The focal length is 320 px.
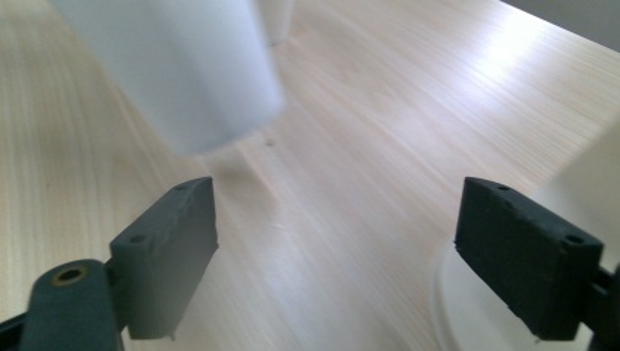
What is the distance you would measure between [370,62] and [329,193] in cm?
15.9

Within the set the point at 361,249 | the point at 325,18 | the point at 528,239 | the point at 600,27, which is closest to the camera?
the point at 528,239

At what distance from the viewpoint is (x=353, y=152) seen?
0.647 feet

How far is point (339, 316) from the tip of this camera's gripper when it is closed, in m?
0.053

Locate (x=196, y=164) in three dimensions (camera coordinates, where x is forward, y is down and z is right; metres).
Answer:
(0.173, -0.006, -0.061)

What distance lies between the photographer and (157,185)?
0.523 feet

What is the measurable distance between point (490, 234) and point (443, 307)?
71mm

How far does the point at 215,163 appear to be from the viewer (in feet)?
0.575

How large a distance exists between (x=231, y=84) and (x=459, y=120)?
0.180 m

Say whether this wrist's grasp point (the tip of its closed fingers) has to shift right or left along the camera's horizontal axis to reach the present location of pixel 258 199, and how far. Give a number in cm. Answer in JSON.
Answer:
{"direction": "left", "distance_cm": 3.5}

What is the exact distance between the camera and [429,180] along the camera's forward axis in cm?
18.9

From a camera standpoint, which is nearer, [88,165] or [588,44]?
[88,165]

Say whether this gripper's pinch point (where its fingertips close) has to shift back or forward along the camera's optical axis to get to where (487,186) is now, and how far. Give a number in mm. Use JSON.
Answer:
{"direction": "back", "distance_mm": 37}

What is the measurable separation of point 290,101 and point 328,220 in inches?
3.99

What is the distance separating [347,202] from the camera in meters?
0.170

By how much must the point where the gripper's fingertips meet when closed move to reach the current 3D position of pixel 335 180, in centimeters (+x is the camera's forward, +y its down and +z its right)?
(6.7, -0.3, 0.6)

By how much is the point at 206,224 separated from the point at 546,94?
1.039ft

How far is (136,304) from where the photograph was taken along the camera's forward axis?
6.6 centimetres

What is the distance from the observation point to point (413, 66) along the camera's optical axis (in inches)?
11.16

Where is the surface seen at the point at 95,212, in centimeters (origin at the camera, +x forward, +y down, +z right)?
(14.3, 1.7, -9.7)

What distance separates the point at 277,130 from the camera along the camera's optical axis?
0.201 m

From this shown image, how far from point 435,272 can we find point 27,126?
0.742 ft

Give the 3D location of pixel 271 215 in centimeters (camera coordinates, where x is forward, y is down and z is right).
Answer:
(15.7, 2.0, -1.9)

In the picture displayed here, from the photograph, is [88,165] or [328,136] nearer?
[88,165]

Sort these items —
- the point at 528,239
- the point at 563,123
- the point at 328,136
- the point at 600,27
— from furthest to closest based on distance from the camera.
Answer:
1. the point at 600,27
2. the point at 563,123
3. the point at 328,136
4. the point at 528,239

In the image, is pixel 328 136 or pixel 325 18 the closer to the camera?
pixel 328 136

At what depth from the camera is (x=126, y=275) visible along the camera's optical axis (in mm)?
64
